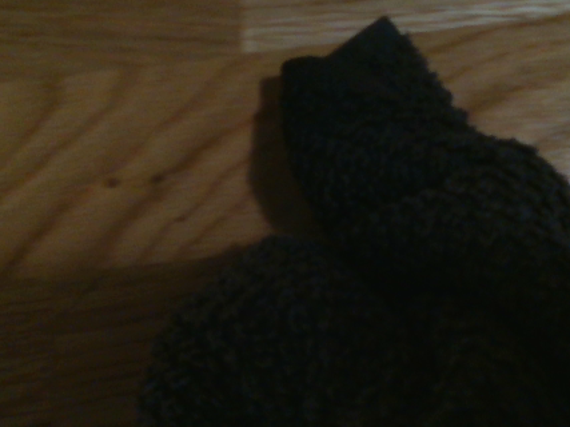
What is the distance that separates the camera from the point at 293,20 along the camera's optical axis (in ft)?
0.679

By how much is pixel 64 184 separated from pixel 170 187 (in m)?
0.027

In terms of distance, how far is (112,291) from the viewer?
0.206 metres

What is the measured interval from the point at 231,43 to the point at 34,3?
5.3cm

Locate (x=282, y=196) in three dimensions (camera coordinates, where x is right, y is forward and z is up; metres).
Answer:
(-0.001, 0.204, 0.004)

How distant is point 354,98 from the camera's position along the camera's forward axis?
180mm

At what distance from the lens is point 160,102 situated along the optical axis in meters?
0.208

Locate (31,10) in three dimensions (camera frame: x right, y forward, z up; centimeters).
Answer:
(-6.6, 21.2, 5.3)

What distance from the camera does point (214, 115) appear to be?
8.14 inches

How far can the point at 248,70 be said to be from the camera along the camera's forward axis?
207 millimetres

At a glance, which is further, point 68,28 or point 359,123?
point 68,28

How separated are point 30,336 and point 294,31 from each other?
10.2 centimetres

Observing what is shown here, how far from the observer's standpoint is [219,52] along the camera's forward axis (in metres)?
0.208

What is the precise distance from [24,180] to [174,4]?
5.9cm

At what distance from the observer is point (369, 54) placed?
7.56 inches

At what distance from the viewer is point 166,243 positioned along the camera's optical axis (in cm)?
20.6

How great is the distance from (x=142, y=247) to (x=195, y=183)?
0.83 inches

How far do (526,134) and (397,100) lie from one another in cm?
4.2

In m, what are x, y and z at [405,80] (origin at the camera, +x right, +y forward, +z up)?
(0.028, 0.185, 0.031)
